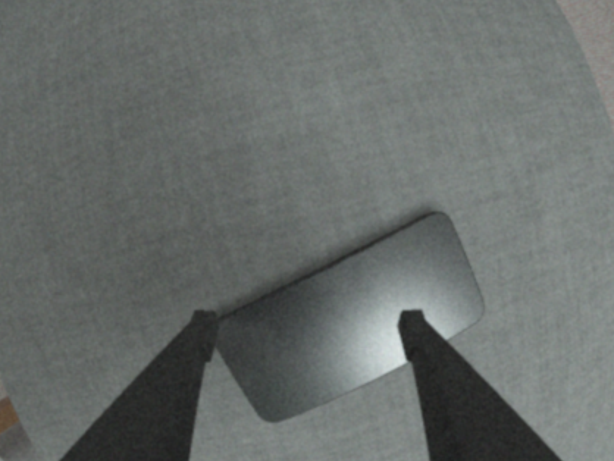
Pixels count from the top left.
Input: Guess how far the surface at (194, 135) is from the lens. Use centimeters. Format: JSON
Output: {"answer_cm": 17.9}
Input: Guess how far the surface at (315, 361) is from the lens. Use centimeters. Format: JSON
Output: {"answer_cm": 17.0}
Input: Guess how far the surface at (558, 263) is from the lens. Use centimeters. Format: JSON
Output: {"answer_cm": 18.0}
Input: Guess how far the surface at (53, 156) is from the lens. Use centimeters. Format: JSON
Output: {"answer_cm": 17.8}
